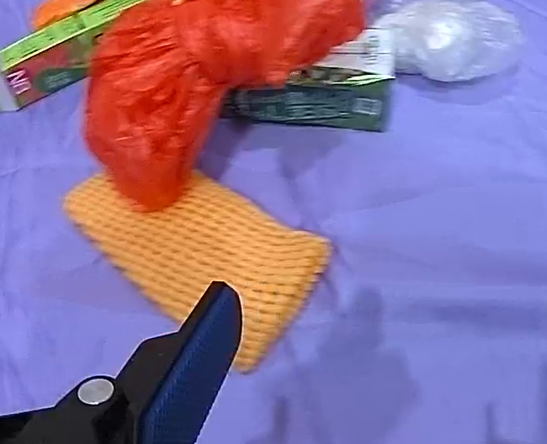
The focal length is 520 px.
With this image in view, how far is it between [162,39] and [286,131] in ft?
0.307

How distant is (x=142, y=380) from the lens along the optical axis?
86 mm

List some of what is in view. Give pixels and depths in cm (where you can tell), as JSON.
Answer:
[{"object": "dark green box", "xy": [308, 98], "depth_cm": 27.6}, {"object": "purple-covered table", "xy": [436, 187], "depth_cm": 26.1}, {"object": "knotted red plastic bag", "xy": [217, 53], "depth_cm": 22.8}, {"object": "orange foam net", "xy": [208, 246]}, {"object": "crumpled clear bag", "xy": [452, 37]}]

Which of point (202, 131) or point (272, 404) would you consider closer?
point (272, 404)

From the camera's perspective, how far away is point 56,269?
249mm

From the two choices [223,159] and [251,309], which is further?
[223,159]

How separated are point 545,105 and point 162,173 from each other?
237 mm

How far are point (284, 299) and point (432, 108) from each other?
0.159 metres

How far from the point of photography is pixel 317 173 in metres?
0.272

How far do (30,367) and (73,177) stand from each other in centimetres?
11.3

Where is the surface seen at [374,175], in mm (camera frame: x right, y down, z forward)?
(53, -25, 270)

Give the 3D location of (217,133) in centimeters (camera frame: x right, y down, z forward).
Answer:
(-3.3, -5.0, 29.6)

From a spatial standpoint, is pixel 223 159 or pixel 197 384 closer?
pixel 197 384

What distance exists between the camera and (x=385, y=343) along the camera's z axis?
21.5cm

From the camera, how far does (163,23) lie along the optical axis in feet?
0.754

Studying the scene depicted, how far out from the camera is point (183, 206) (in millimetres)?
246

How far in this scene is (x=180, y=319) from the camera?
0.221 meters

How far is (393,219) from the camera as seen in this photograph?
0.252m
